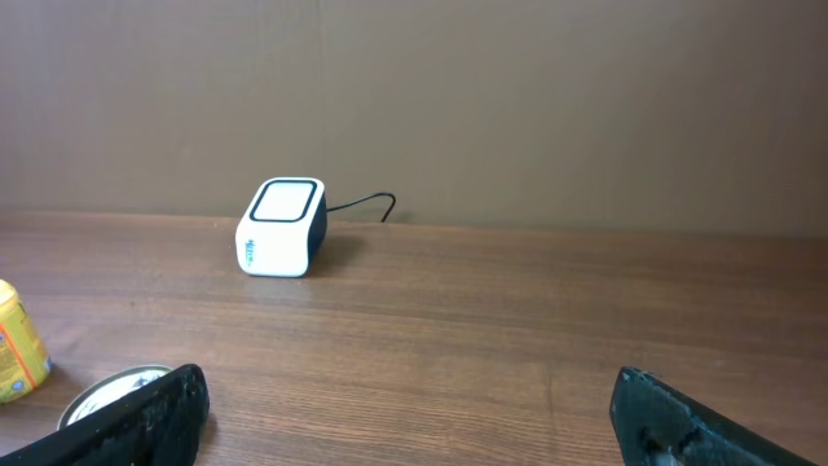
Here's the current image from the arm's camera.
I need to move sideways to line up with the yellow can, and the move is 315mm to the left.
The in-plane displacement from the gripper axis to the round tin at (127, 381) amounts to 212mm to the left and 159mm down.
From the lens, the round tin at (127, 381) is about 310mm away.
